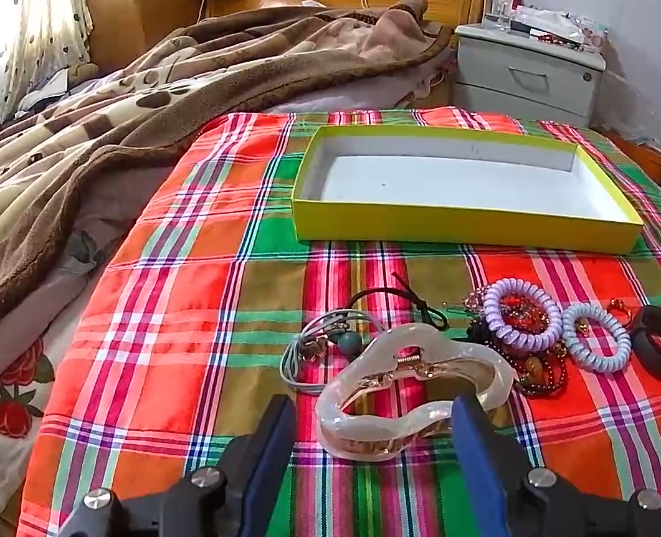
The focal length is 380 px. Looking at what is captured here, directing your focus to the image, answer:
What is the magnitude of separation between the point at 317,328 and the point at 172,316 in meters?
0.101

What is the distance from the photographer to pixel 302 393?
0.190 m

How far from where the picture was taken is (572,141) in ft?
1.371

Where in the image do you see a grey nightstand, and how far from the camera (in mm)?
(527,75), 802 mm

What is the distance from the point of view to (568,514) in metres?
0.053

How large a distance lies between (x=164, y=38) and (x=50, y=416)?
6.320 feet

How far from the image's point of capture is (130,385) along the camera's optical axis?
19.5 cm

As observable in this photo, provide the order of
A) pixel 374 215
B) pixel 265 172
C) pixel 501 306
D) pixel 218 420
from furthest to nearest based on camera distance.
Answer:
pixel 265 172 → pixel 374 215 → pixel 501 306 → pixel 218 420

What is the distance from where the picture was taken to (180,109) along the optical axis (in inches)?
21.16

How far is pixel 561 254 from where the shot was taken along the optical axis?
0.254 m

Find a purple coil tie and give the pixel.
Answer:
(521, 315)

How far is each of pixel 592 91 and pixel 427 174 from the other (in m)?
0.765

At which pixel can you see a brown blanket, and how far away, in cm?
(65, 156), 60.7 cm

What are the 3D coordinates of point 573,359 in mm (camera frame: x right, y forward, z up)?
(141, 186, -51)

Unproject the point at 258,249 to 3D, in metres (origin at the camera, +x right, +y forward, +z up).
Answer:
(-0.053, 0.278, 0.014)

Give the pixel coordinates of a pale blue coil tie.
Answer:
(596, 338)

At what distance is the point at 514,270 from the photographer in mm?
244

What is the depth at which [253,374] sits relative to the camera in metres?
0.199

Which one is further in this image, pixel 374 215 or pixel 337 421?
pixel 374 215

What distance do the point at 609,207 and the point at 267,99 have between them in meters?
0.526

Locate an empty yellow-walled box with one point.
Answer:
(459, 228)

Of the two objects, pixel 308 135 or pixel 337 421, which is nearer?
pixel 337 421
